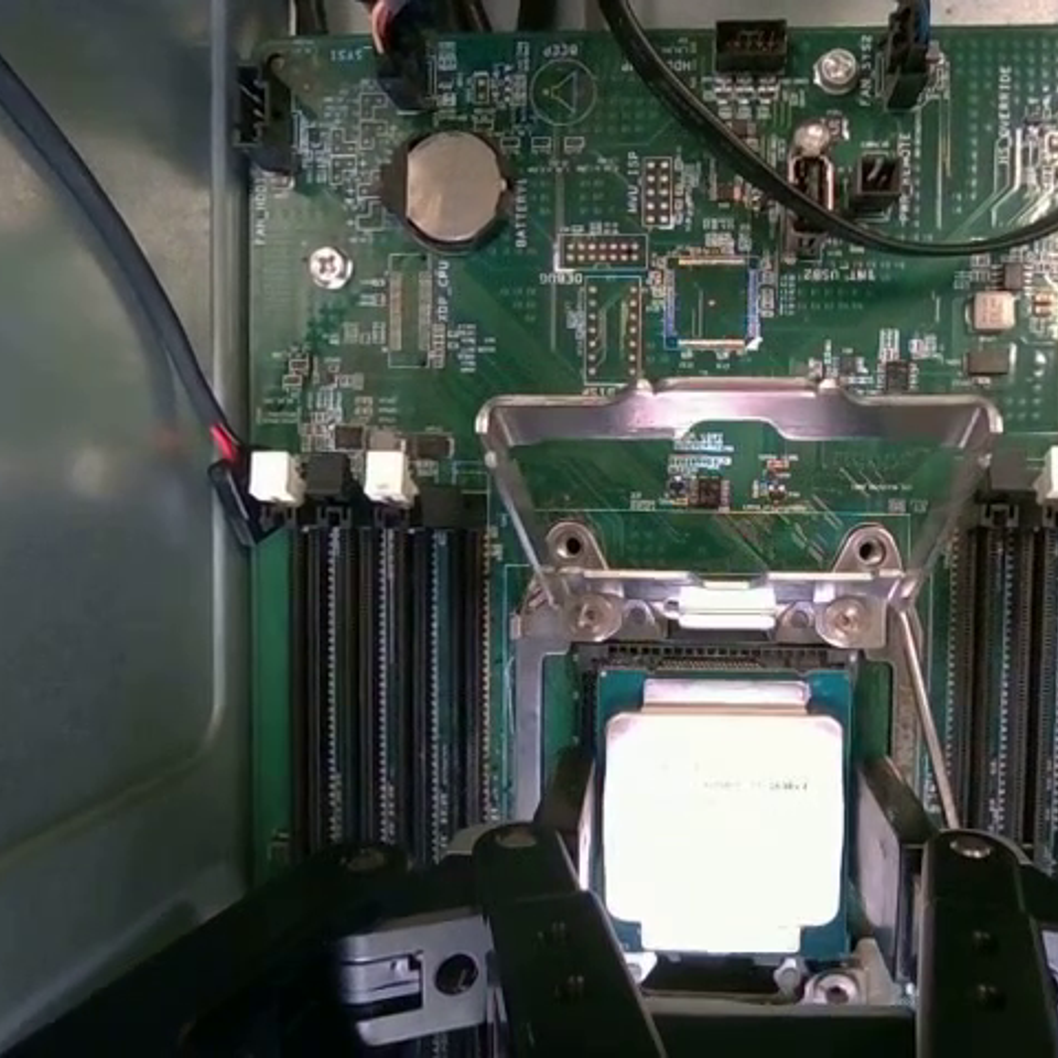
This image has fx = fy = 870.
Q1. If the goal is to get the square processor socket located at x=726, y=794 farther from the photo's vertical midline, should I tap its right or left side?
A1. Left.

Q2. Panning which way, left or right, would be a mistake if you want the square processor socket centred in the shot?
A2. Left.

